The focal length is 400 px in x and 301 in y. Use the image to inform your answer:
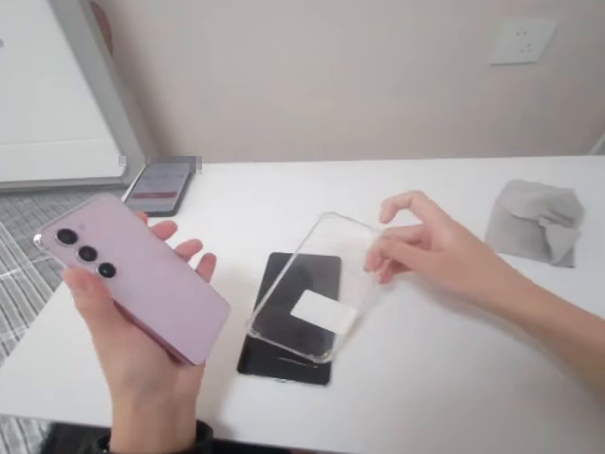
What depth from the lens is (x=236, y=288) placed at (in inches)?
14.48

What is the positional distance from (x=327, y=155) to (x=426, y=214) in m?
0.64

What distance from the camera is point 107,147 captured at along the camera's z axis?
2.488 ft

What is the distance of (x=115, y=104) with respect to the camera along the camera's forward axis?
693 mm

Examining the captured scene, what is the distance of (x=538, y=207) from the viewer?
463 mm

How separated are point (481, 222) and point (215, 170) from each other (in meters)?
0.36

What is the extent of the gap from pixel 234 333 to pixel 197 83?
82.3 cm

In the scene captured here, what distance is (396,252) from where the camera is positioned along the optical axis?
12.74 inches

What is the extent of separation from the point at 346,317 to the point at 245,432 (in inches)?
5.21

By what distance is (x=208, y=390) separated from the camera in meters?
0.29

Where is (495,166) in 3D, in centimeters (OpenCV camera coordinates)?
(23.8, -10.0, 54.1)

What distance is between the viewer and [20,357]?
31.9cm

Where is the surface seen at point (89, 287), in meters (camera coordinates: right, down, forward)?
(-0.108, 0.041, 0.186)

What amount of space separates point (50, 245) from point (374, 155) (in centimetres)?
80.3

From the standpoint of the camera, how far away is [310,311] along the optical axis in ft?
1.04

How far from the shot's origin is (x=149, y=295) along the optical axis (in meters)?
0.22

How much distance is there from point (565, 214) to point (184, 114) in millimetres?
794

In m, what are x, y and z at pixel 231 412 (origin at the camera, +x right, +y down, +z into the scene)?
(-0.053, 0.183, 0.283)
